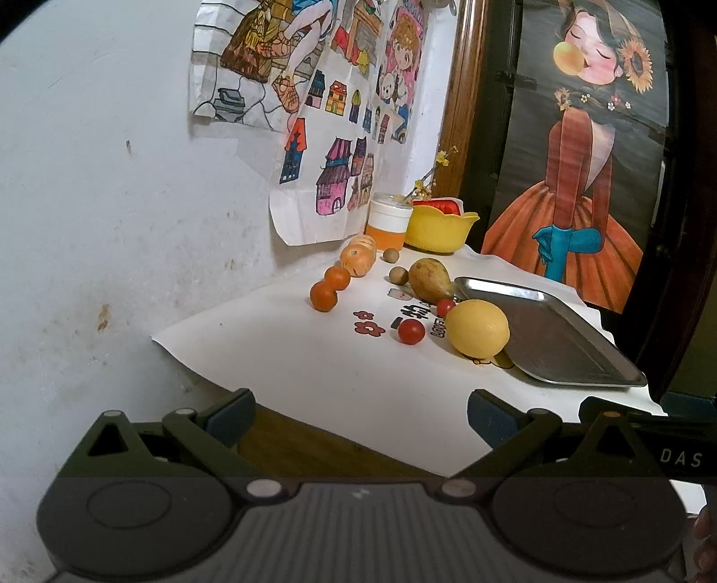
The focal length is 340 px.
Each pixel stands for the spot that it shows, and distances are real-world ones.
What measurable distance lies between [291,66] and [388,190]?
0.47 metres

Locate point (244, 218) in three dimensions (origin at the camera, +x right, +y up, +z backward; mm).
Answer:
(-117, 94, -312)

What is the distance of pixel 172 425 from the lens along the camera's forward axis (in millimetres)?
80

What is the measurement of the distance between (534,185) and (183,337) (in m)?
1.06

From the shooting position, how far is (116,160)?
0.16 meters

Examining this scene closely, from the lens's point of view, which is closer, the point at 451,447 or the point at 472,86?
the point at 451,447

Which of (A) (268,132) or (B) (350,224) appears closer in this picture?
(A) (268,132)

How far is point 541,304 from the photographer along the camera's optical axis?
519mm

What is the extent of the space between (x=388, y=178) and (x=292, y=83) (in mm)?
429

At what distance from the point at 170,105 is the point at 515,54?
111.6 cm

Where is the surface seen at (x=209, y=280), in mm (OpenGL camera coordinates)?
(-144, 29, -292)

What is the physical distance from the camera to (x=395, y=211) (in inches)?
23.63

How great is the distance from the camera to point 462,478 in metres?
0.06

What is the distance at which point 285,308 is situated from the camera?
1.087 ft

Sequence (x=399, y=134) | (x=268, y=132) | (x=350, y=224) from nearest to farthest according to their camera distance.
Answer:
(x=268, y=132) → (x=350, y=224) → (x=399, y=134)

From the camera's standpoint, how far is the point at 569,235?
3.035 ft

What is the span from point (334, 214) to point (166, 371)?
0.32m

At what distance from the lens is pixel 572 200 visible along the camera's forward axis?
0.88 m

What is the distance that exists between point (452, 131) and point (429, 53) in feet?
0.79

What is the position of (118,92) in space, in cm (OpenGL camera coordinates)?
(-15.6, 14.1, -13.5)

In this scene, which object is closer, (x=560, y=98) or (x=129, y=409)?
(x=129, y=409)

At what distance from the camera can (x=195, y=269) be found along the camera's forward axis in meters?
0.27

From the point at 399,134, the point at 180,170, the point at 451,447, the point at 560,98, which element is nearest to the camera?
the point at 451,447
